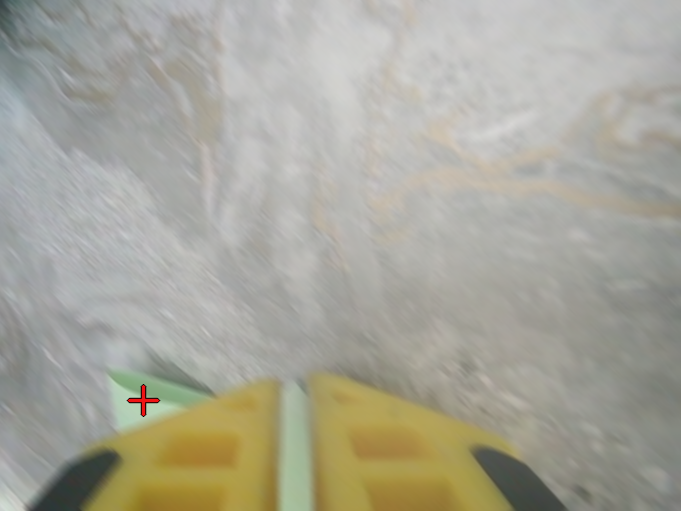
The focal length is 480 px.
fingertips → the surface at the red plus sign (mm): 55
